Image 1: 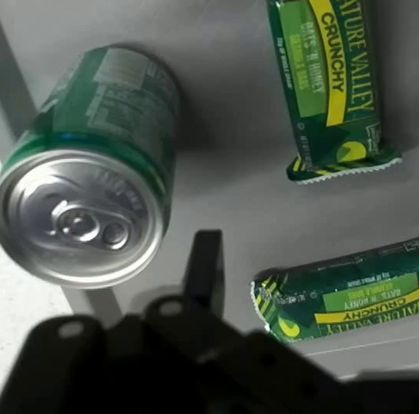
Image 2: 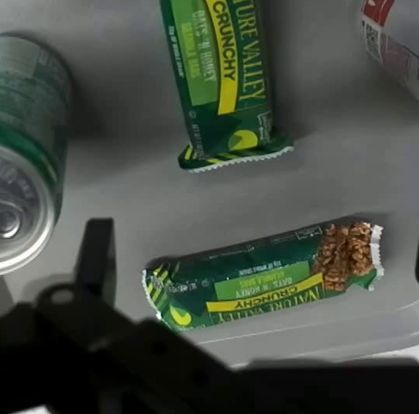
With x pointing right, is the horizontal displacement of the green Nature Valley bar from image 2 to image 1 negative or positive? positive
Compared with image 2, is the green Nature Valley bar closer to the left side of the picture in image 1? no
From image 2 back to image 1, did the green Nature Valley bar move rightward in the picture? yes
